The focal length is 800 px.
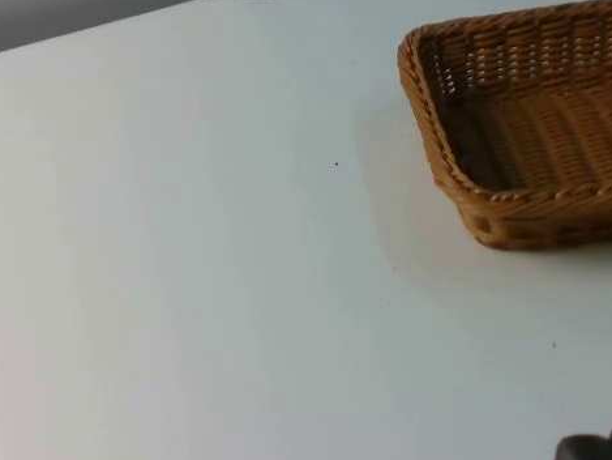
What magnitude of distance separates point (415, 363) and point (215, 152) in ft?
0.80

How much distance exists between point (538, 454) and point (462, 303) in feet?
0.34

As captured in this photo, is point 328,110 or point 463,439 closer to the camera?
point 463,439

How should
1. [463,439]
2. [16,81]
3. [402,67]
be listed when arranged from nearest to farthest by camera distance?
[463,439]
[402,67]
[16,81]

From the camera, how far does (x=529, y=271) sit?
497 millimetres

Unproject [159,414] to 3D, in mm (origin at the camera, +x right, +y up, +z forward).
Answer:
(-83, -104, 450)

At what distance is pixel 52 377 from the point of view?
47.5 centimetres

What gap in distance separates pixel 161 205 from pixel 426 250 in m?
0.19

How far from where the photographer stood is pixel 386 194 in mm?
558

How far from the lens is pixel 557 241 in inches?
19.76

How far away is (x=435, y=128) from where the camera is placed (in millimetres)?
504

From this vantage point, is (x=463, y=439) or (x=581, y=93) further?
(x=581, y=93)

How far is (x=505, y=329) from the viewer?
46.8 centimetres

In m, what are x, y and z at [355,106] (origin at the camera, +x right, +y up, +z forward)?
(0.039, 0.096, 0.629)

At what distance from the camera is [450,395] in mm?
441

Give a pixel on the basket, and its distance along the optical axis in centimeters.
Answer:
(463, 179), 47.3 centimeters

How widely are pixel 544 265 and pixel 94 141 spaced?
35.3 cm

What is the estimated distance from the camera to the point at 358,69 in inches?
26.06
